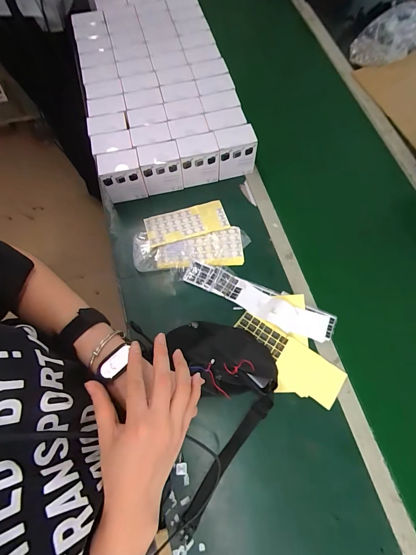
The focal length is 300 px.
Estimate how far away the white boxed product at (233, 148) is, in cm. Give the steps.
Edge pixels: (236, 126), (236, 177)
Real size ~ 14.2 cm
Apparent size = 177 - 126 = 51 px
Depth = focal length * real size / apparent size = 300 * 14.2 / 51 = 83.5 cm
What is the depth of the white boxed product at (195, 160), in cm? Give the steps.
Edge pixels: (197, 134), (205, 184)
Real size ~ 13.9 cm
Apparent size = sqrt((205 - 197)**2 + (184 - 134)**2) = 51 px
Depth = focal length * real size / apparent size = 300 * 13.9 / 51 = 81.8 cm
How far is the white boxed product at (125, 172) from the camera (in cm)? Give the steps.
Edge pixels: (114, 151), (126, 201)
Real size ~ 13.7 cm
Apparent size = sqrt((126 - 114)**2 + (201 - 151)**2) = 51 px
Depth = focal length * real size / apparent size = 300 * 13.7 / 51 = 80.6 cm
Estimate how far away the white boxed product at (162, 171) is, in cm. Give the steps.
Edge pixels: (156, 143), (165, 193)
Real size ~ 13.6 cm
Apparent size = sqrt((165 - 156)**2 + (193 - 143)**2) = 51 px
Depth = focal length * real size / apparent size = 300 * 13.6 / 51 = 80.0 cm
